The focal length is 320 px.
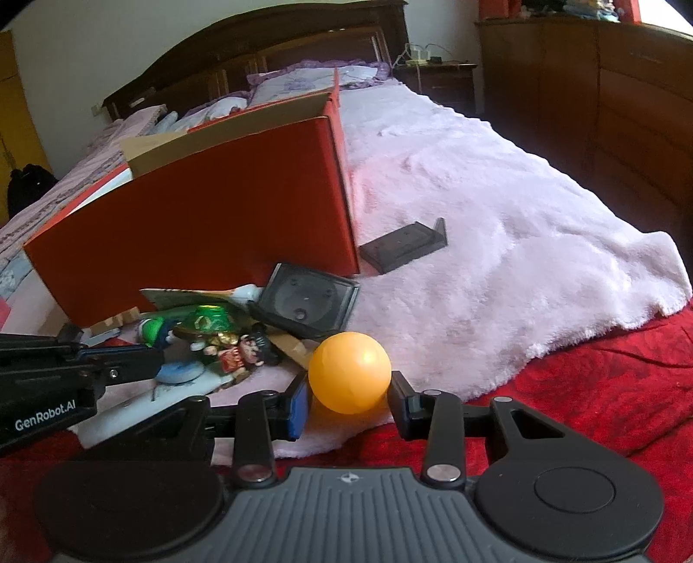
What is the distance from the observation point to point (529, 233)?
0.821ft

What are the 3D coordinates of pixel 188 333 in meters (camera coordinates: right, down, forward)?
(-0.111, 0.022, 0.203)

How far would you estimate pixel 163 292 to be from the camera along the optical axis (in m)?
0.24

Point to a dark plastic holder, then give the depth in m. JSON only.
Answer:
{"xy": [405, 247], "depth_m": 0.250}

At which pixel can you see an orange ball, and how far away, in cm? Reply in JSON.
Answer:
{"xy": [350, 373], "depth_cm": 12.6}

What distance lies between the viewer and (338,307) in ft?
0.71

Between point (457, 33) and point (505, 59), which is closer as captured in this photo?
point (505, 59)

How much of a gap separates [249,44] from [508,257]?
2126 mm

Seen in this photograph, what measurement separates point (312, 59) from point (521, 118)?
124.8cm

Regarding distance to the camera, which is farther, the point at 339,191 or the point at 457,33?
the point at 457,33

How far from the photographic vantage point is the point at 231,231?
0.22m

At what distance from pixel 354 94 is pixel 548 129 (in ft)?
3.06

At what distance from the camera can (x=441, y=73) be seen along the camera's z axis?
1.40 metres

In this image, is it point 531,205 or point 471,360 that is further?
point 531,205

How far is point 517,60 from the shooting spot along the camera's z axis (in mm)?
1185

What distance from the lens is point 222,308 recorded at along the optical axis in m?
0.23

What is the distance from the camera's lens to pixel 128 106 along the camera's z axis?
1600 millimetres

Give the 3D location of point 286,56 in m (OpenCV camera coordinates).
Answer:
(-0.384, -1.475, 1.500)

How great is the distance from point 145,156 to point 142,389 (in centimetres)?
36.6
